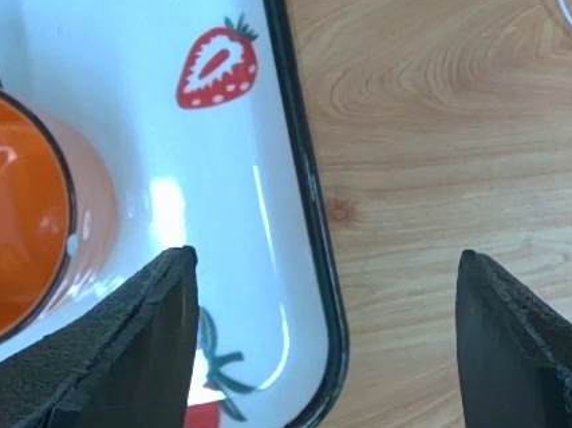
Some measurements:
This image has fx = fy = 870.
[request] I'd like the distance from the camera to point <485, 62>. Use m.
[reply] Around 0.370 metres.
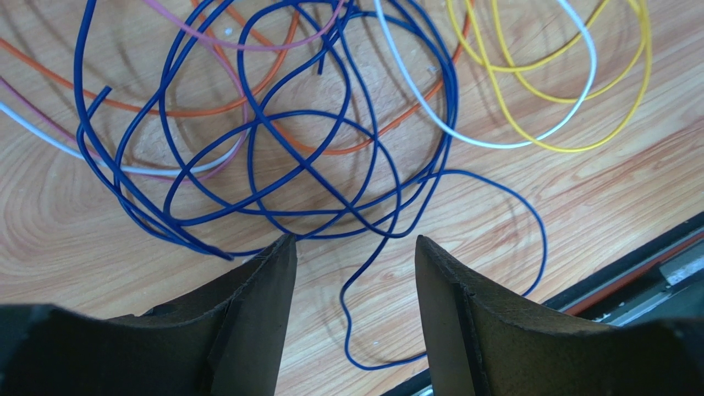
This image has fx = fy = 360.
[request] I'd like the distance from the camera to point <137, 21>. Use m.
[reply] Around 0.118 metres.
